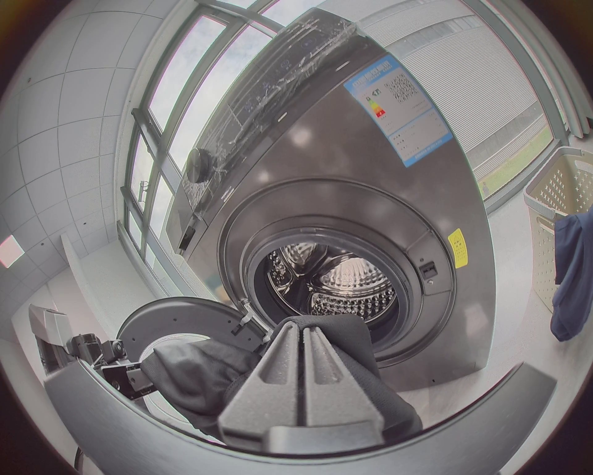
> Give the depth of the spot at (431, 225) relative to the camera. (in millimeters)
152 mm
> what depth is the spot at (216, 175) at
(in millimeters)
222 mm
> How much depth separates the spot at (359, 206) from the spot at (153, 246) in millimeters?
1891 mm
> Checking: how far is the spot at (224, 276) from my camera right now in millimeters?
350 mm
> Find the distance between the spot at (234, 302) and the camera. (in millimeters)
389 mm
